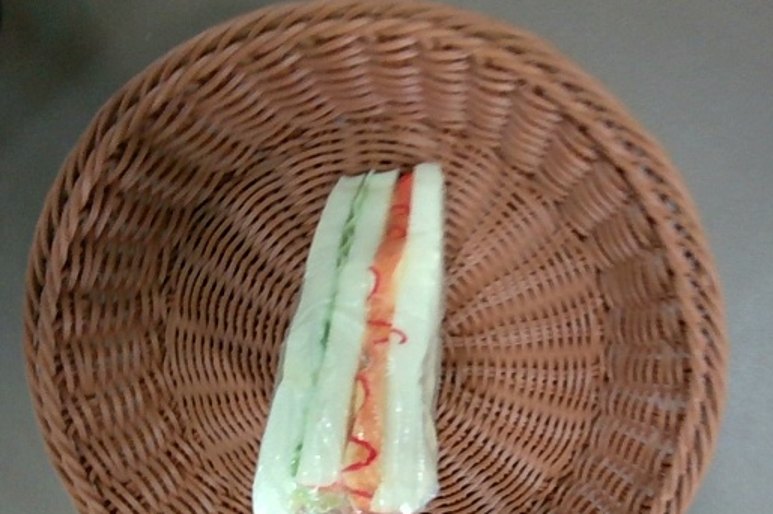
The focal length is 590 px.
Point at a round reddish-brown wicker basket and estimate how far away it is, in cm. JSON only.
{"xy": [597, 278], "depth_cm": 27.3}
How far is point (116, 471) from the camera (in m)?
0.270
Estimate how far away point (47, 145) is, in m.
0.284
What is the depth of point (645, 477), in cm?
25.4
